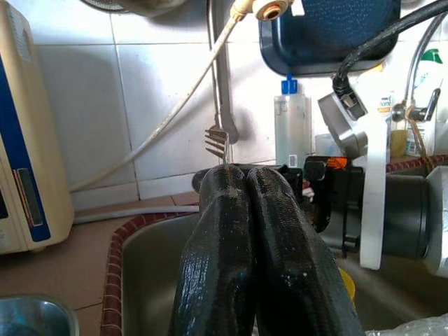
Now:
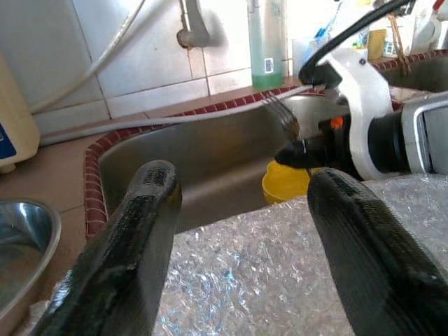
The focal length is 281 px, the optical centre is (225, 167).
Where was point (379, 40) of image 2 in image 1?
[401, 140]
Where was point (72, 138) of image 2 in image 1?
[102, 219]
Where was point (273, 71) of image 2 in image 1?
[297, 166]
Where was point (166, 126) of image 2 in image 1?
[190, 213]
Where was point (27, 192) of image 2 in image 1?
[51, 280]
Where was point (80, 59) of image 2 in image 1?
[121, 147]
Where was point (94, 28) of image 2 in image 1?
[138, 122]
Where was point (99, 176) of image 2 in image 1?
[120, 265]
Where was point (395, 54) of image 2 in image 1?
[418, 154]
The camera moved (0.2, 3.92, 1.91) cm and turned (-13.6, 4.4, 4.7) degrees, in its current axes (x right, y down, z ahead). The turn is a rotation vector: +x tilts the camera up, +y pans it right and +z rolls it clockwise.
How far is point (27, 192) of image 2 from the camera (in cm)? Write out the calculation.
Same point in image 1: (51, 280)
Lens distortion: small
Without the rotation = (51, 280) rotated by (13.6, -4.4, -4.7) degrees = (41, 226)
Shift in y = 226 - 192 = 34 px
Pixels from centre = 226 - 167 = 59 px
Depth = (focal length · move down - pixels from centre · move ahead) / shift = (281 · 3.92 - 59 · 1.91) / 34 = (1101.52 - 112.69) / 34 = 988.83 / 34 = 29.1 cm
